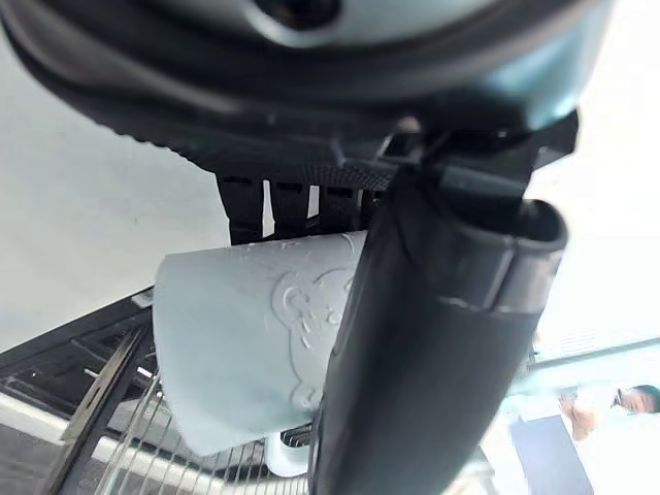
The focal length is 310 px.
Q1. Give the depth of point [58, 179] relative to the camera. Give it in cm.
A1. Around 21.8cm.

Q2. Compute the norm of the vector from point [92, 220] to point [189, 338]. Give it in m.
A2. Around 0.215m.

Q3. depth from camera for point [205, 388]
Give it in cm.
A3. Around 9.4cm.

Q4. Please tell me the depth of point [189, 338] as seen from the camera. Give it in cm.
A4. Around 9.6cm.

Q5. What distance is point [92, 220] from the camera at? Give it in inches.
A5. Around 9.5in.

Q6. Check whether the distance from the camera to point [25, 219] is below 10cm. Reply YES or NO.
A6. NO.

